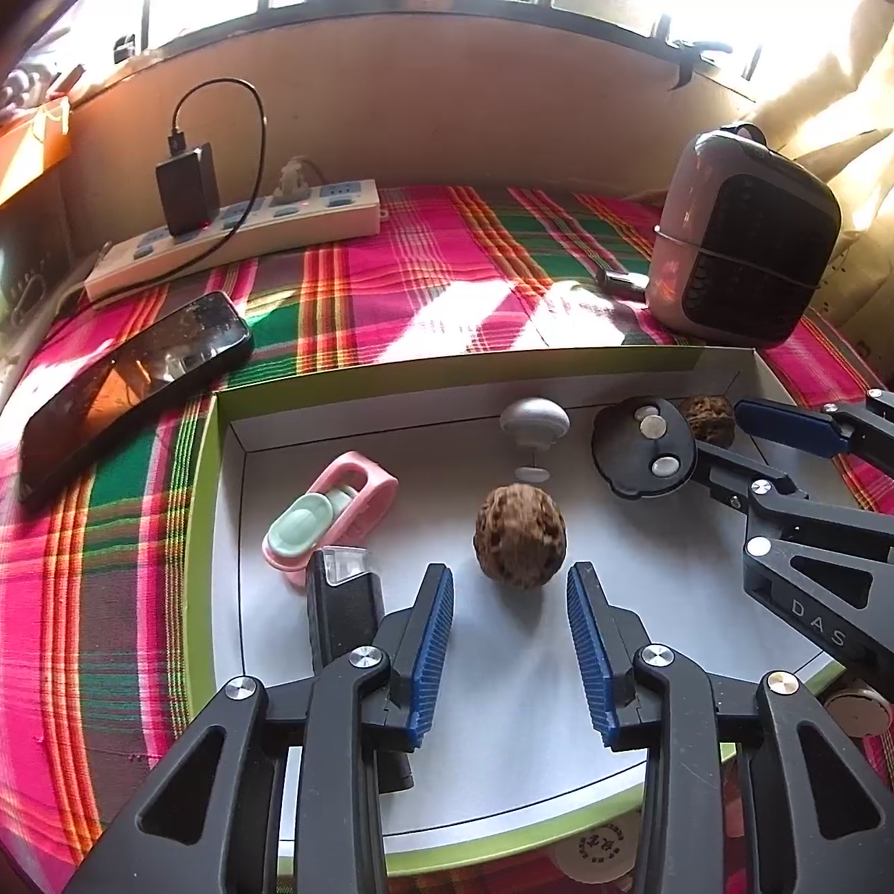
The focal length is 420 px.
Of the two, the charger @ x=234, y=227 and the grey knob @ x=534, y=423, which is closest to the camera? the grey knob
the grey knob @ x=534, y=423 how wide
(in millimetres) 21 millimetres
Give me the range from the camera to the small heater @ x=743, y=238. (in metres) 0.180 metres
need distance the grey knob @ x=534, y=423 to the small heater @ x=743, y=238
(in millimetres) 164 millimetres
